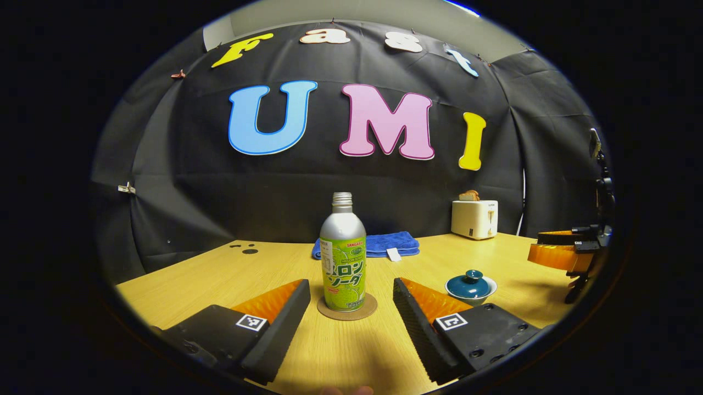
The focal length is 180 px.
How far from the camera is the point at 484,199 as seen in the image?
63.1cm

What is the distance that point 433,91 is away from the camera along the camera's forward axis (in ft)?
1.847

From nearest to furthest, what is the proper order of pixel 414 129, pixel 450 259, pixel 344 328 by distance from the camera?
1. pixel 344 328
2. pixel 450 259
3. pixel 414 129

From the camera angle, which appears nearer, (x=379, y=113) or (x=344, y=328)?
(x=344, y=328)

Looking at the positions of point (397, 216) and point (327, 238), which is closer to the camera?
point (327, 238)

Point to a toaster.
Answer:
(474, 219)

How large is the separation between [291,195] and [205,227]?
0.389 m

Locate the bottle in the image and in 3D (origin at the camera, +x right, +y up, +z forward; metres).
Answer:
(342, 258), at (-0.010, -0.082, 0.209)

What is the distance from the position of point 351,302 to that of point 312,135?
1.721 ft

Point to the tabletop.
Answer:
(208, 274)

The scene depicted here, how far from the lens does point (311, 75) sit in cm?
49.0

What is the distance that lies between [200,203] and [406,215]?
774 mm

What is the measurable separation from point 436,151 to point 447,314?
665mm

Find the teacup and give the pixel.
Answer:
[471,286]

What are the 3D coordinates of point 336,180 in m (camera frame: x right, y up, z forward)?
(-0.046, 0.073, 0.557)

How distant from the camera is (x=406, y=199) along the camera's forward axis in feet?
1.968

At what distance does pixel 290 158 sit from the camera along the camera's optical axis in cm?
52.3

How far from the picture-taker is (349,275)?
8.25 inches

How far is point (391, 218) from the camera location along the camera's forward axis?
1.958ft

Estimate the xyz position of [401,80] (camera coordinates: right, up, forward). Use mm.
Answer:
(205, 554, 538)

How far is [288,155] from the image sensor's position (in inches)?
20.51

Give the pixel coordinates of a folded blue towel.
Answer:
(384,243)
